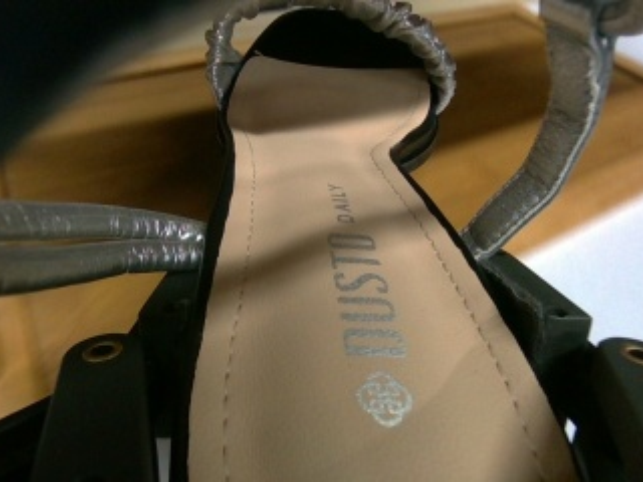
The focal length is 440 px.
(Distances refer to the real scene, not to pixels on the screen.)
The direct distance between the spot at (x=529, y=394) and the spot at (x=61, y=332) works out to 15 centimeters.
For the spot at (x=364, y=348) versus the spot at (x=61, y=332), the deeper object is the spot at (x=61, y=332).
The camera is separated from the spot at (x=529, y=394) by 7 centimeters.
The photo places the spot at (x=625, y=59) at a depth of 37 centimeters.
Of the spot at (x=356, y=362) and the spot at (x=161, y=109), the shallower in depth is the spot at (x=356, y=362).
